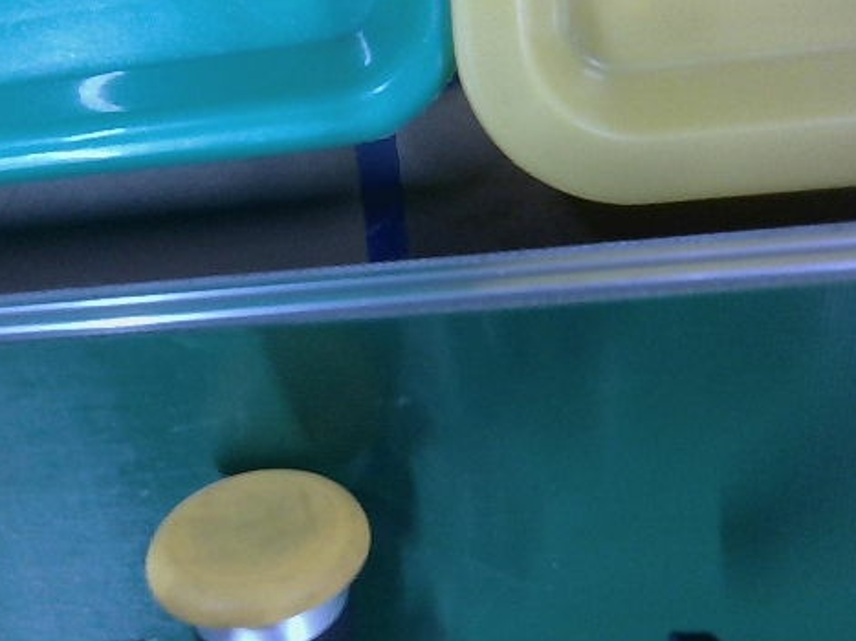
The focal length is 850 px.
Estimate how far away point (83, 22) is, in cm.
20.0
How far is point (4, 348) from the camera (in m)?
0.160
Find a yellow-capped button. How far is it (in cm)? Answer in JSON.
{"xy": [264, 543], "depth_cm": 14.5}
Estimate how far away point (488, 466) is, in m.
0.157
